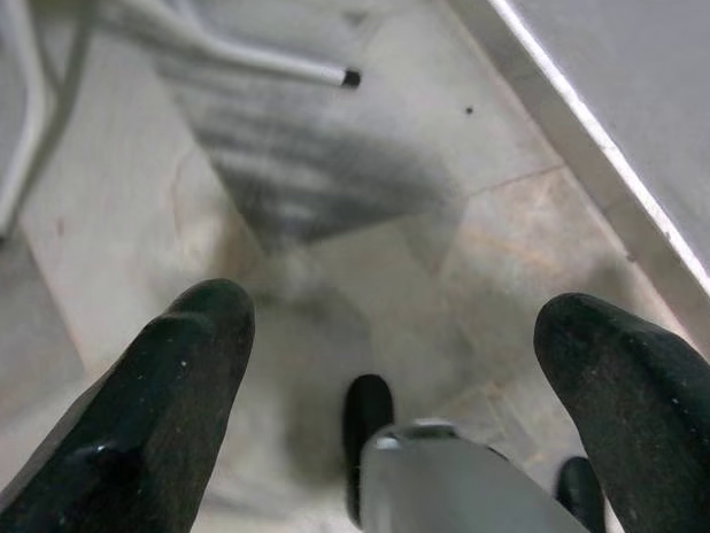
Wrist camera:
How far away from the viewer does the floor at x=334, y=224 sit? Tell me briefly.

The depth of the floor at x=334, y=224 is 71.4 cm.

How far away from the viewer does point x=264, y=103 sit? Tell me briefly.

The depth of point x=264, y=103 is 76.0 cm.

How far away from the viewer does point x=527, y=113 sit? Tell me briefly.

The depth of point x=527, y=113 is 77.1 cm.

